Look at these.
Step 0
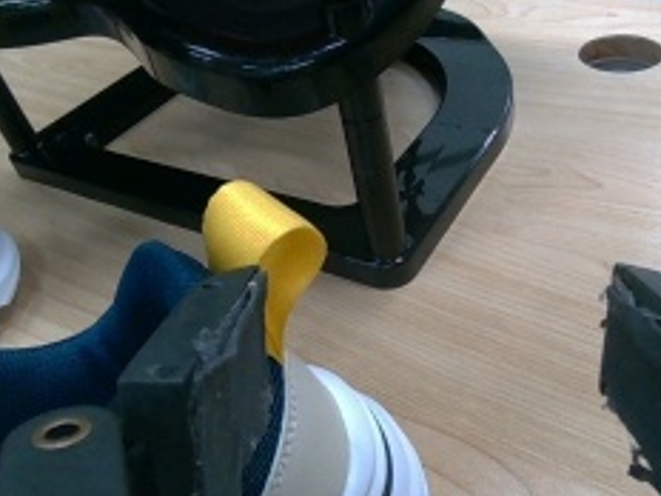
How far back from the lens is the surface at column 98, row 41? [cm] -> The depth is 53.1 centimeters.
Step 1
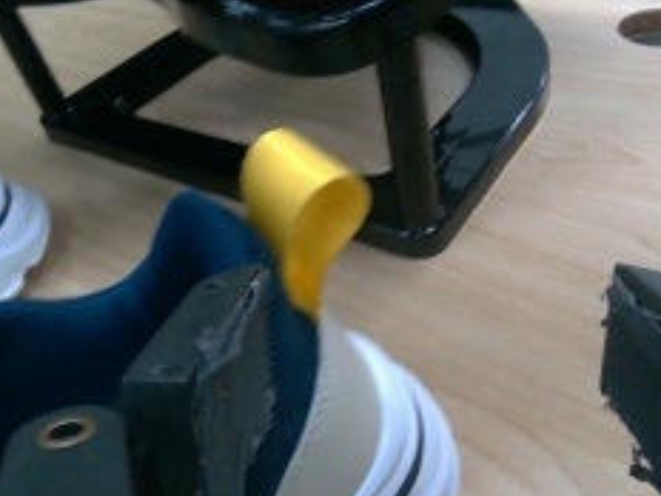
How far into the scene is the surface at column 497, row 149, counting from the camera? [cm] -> Around 27.8 centimeters.
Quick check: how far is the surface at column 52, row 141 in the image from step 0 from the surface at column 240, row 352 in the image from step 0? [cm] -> Estimated: 34.5 centimeters.
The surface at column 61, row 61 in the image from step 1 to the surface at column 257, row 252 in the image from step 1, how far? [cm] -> Estimated: 41.9 centimeters.
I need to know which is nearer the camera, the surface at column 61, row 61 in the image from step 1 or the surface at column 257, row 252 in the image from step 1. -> The surface at column 257, row 252 in the image from step 1 is closer.
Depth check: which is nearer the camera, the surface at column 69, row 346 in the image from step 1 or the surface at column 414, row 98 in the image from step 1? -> Closer: the surface at column 69, row 346 in the image from step 1
